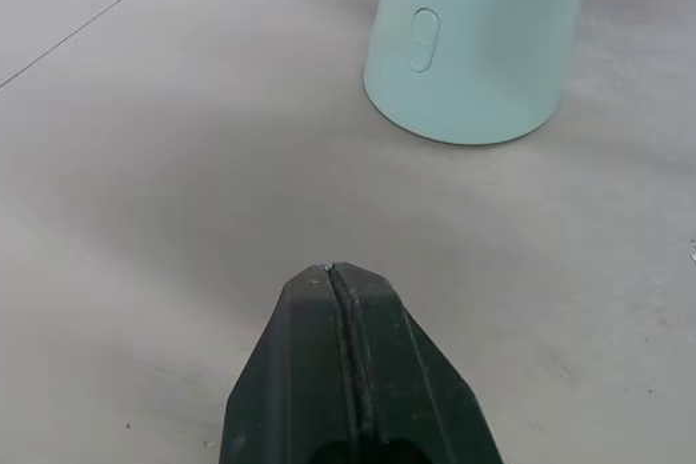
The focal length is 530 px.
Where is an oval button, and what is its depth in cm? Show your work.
Location: (427, 26)
Endpoints: (417, 71), (429, 10)
Span in the image = sqrt((429 - 417)^2 + (71 - 10)^2) = 62 px
Physical span ≈ 2.0 cm
Distance = focal length * physical span / span in the image = 530 * 2.0 / 62 = 17.1 cm
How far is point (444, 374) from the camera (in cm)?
6.6
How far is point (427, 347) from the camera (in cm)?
6.9
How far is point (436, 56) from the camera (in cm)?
18.2
